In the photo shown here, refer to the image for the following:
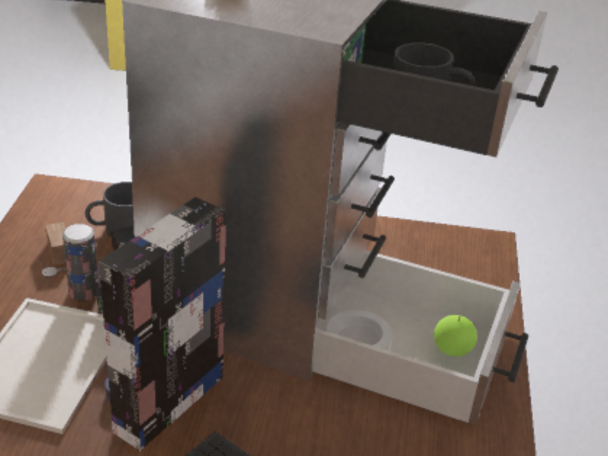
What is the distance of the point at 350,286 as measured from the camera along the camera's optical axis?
1.64 m

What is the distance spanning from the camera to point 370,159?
139.7 cm

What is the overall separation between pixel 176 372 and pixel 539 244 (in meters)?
1.80

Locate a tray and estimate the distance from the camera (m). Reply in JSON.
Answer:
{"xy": [37, 366], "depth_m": 1.433}

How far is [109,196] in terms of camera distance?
174.6 centimetres

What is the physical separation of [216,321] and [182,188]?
0.21m

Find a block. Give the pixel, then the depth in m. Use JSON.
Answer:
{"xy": [55, 241], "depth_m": 1.643}

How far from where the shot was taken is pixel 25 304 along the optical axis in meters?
1.54

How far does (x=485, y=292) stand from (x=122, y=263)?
0.66 metres

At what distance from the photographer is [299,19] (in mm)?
1193

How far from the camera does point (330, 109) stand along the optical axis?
118.7 centimetres

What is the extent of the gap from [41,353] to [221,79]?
0.56 meters

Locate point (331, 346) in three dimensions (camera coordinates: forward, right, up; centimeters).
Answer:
(142.1, 4.2, -18.2)

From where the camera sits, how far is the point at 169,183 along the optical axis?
135.2 cm

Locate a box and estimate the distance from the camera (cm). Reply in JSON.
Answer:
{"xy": [164, 320], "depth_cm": 123.6}

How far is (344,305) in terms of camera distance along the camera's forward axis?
160.0 cm

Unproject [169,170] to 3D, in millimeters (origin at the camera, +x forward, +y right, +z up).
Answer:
(1339, -199, 85)
